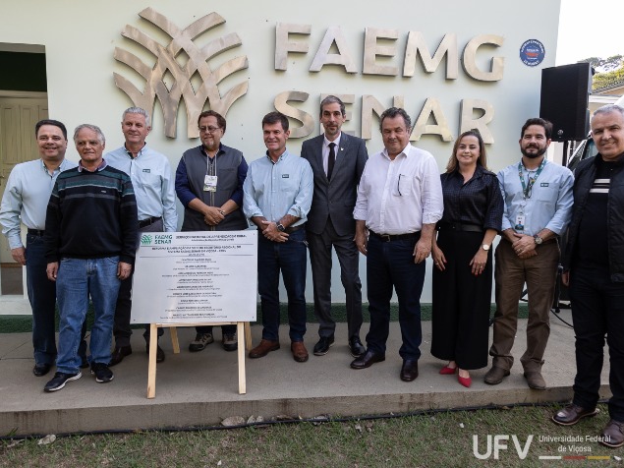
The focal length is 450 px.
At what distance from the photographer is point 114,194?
2.84 m

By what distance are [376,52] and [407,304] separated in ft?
8.03

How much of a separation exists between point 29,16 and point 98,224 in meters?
2.37

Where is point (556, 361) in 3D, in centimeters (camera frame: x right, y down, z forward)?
(188, 98, 342)

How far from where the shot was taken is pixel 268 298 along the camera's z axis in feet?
11.2

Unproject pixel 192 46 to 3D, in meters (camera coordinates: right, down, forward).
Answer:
(-1.06, -1.66, 3.97)

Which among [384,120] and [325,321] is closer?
[384,120]

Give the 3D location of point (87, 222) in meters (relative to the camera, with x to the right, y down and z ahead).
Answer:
(-1.37, -0.07, 2.76)

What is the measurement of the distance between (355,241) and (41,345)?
232cm

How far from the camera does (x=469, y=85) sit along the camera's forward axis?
4360mm

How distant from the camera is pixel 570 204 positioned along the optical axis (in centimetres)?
276

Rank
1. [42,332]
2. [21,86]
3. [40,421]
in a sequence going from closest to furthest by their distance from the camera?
[40,421] < [42,332] < [21,86]

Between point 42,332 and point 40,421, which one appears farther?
point 42,332

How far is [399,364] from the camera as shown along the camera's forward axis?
333cm

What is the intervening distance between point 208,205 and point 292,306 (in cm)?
100

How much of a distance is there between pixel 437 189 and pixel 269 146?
1.23m

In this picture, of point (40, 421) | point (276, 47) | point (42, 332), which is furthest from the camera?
point (276, 47)

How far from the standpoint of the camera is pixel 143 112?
10.5ft

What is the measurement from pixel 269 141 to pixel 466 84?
7.47ft

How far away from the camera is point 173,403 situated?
2696 mm

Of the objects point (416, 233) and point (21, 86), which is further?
point (21, 86)

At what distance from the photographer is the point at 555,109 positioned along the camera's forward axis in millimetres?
4254

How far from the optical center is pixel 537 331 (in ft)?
9.68
